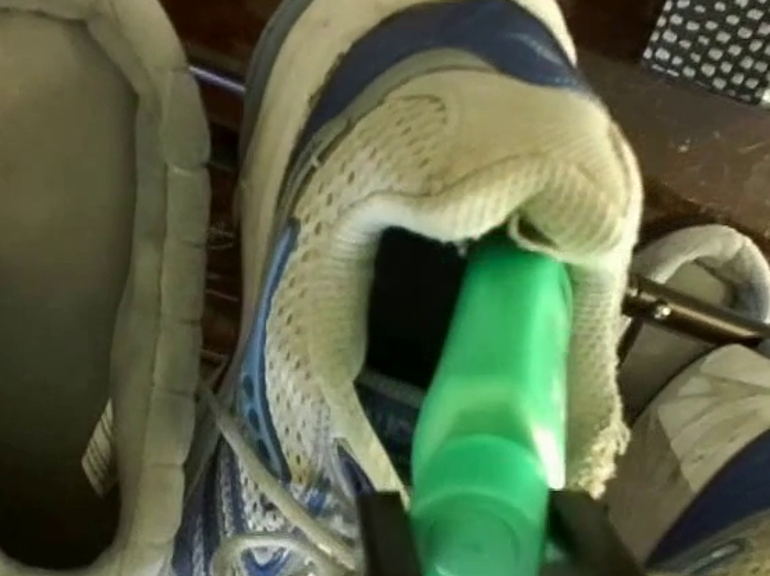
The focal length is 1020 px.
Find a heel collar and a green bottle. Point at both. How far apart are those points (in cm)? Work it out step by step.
Heel collar: pixel (582, 216), depth ~ 19.7 cm
Green bottle: pixel (499, 362), depth ~ 18.1 cm
Offset across the image ~ 3.5 cm
Depth offset = 19.7 - 18.1 = 1.6 cm
Straight-line distance = sqrt(offset across the image**2 + depth offset**2) = sqrt(3.5**2 + 1.6**2) = 3.8 cm
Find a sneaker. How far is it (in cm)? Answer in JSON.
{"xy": [468, 137], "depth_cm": 19.3}
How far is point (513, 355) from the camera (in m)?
0.182
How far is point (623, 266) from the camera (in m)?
0.219
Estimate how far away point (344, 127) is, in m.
0.207
